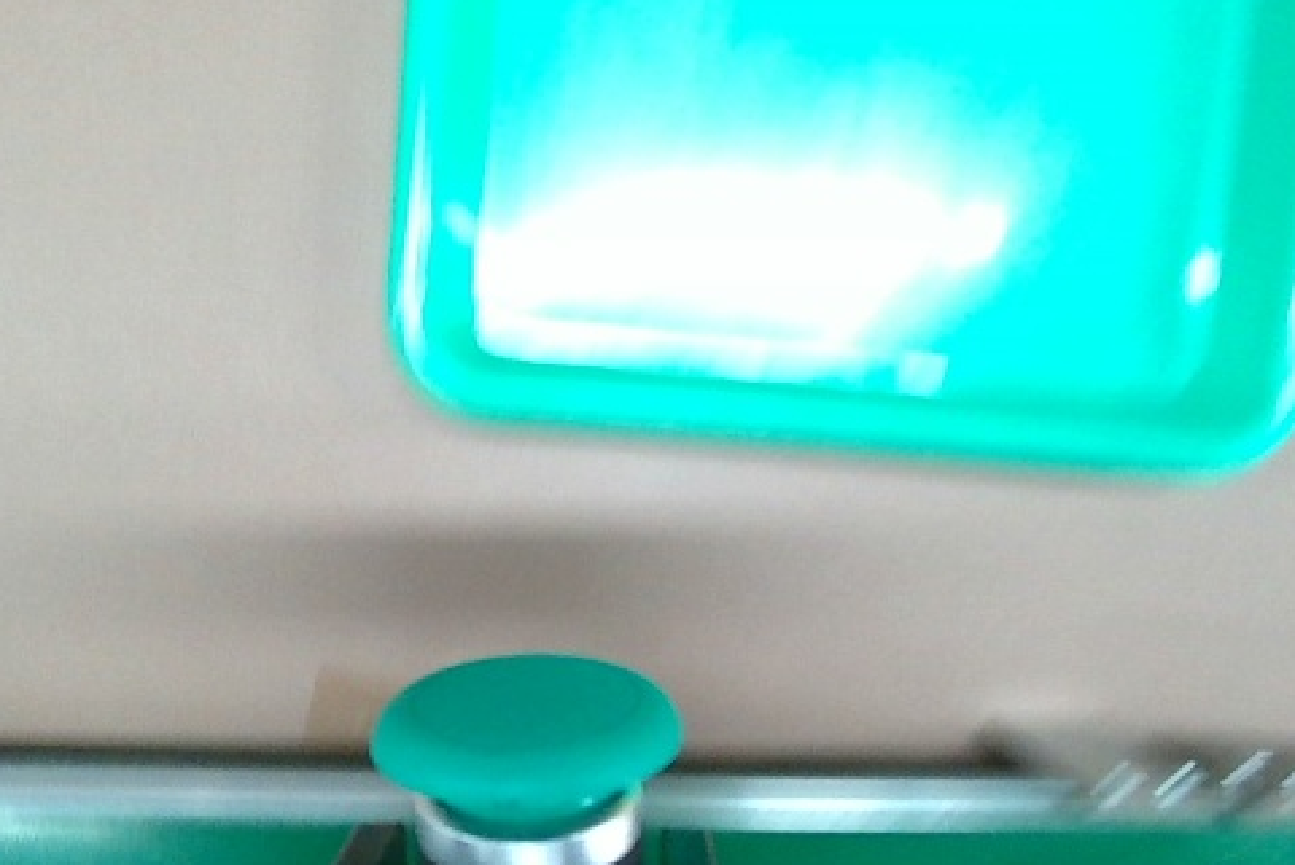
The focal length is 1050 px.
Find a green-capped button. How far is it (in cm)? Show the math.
Pixel: (523, 742)
Endpoints: (372, 746), (679, 746)
Span in pixels = 679 - 372 = 307 px
True span ~ 4.0 cm
Depth = focal length * true span / span in pixels = 1050 * 4.0 / 307 = 13.7 cm
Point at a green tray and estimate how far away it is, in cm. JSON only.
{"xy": [954, 157], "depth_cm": 29.8}
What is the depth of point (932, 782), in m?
0.267
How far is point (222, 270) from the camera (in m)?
0.304
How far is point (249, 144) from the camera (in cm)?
30.0
